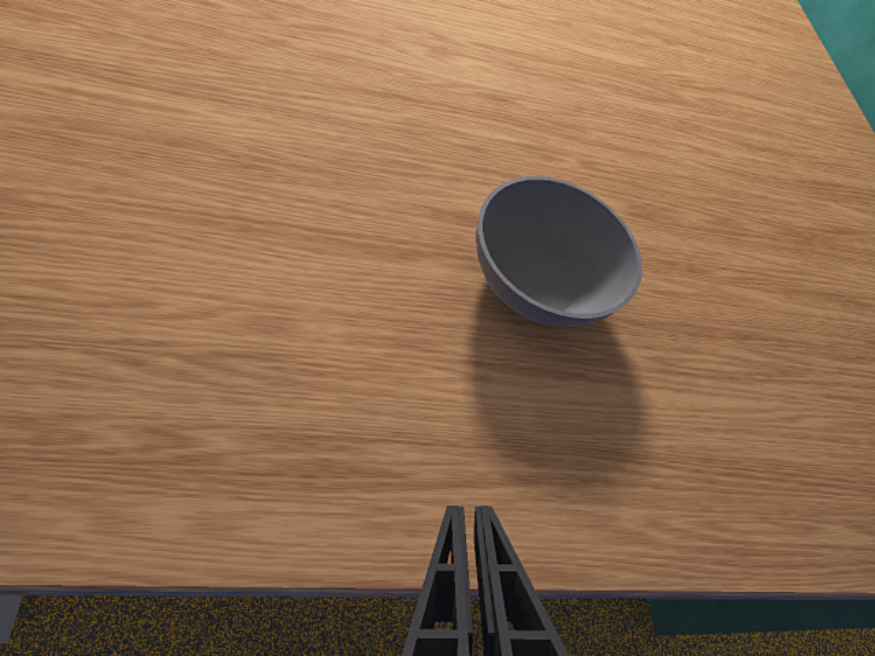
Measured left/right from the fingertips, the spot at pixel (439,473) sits 0.6 centimeters to the left.
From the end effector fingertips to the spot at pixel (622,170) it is 40.8 centimeters.
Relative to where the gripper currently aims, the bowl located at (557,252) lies 7.9 centimeters to the right and 0.6 centimeters up.
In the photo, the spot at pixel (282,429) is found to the left of the gripper.
